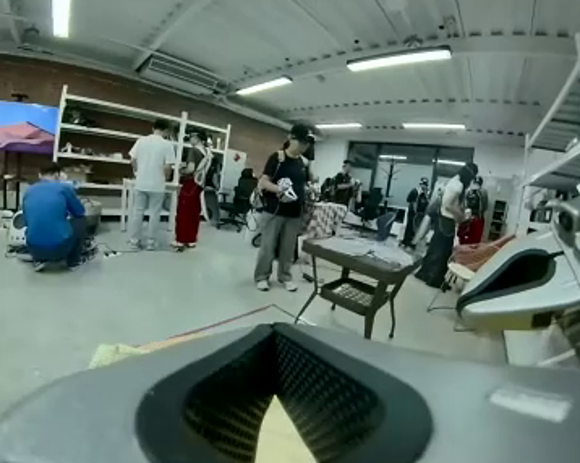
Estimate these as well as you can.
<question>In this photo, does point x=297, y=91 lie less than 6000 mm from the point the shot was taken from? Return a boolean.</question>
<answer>true</answer>
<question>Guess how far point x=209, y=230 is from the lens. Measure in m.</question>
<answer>4.130 m</answer>
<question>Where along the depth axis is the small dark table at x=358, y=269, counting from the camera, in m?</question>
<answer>1.336 m</answer>
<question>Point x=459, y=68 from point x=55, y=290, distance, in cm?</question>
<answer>503.3 cm</answer>
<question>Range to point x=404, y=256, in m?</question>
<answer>1.541 m</answer>
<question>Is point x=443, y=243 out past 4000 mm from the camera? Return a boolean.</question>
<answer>false</answer>
